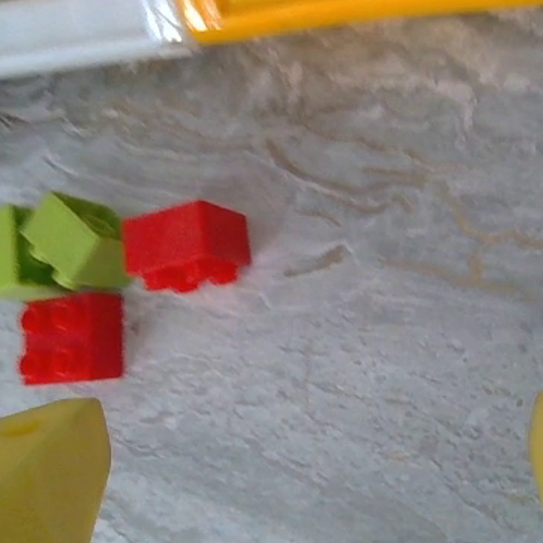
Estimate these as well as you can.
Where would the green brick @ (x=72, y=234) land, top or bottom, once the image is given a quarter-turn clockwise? top
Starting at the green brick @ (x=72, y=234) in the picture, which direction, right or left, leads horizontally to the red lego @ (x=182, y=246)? right
